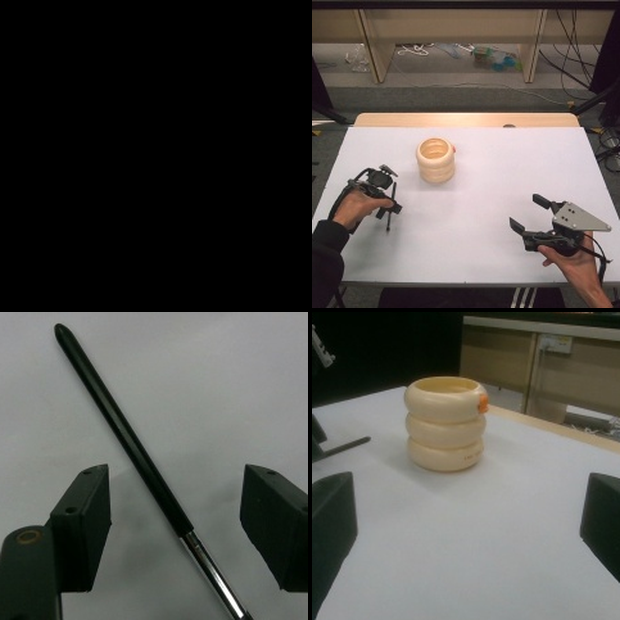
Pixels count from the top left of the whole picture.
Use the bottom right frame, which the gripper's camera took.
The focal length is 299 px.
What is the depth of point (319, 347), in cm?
31.6
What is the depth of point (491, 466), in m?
0.389
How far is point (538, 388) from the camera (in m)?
1.623
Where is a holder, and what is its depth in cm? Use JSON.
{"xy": [446, 426], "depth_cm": 34.1}
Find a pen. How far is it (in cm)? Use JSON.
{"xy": [335, 448], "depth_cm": 42.0}
